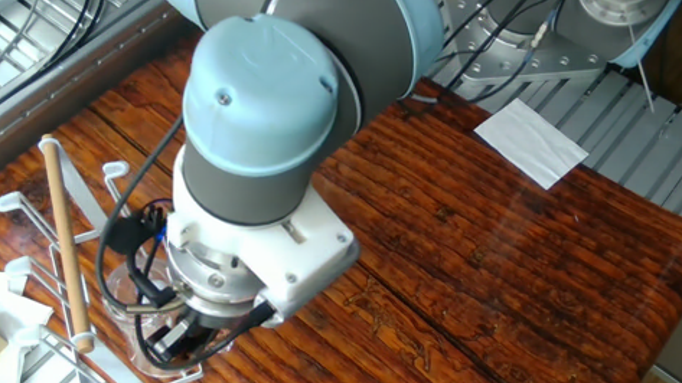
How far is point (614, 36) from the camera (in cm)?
87.4
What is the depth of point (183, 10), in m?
0.446
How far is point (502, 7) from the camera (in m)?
0.971
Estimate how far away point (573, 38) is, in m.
0.934
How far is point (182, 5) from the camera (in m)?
0.442
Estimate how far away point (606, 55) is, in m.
0.920
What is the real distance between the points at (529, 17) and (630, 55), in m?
0.156
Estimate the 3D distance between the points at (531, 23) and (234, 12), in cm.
65.3
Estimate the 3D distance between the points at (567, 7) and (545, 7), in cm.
3.2
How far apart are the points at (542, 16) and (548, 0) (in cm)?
2.7
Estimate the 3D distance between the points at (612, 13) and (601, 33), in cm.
4.2
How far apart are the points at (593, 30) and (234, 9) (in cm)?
61.1
